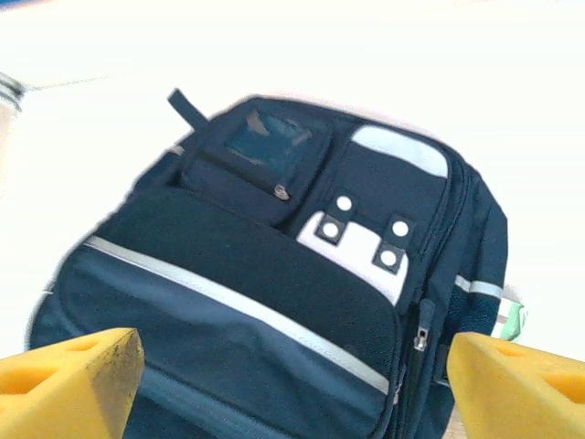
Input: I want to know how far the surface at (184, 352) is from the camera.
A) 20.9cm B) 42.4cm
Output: A
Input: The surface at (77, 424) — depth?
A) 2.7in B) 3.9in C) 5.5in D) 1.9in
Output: A
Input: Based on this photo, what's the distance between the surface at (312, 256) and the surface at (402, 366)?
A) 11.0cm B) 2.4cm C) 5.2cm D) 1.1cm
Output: A
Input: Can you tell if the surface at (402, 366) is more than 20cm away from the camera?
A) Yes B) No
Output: A
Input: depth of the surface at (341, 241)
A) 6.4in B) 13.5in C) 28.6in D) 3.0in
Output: B
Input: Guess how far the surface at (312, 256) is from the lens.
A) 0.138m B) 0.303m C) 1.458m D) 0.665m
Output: B
